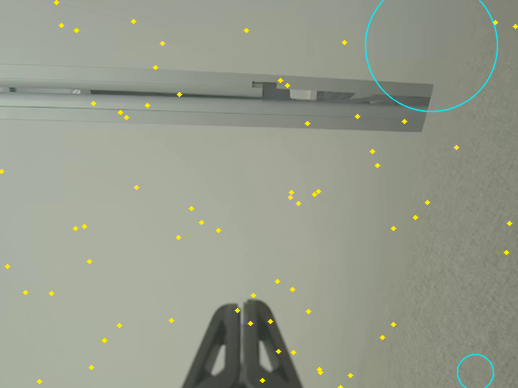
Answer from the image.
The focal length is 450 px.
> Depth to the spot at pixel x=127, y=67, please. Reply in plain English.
Roughly 0.665 m.
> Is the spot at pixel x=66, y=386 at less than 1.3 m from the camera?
yes
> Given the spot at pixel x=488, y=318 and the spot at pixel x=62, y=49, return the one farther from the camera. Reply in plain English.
The spot at pixel x=62, y=49 lies farther out.
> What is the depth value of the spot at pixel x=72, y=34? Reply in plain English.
The depth is 0.648 m.
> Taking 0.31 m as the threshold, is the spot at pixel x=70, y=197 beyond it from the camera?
yes
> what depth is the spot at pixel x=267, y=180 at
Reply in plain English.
That's 0.730 m.
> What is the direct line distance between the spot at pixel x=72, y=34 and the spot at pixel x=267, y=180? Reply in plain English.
Around 0.344 m.
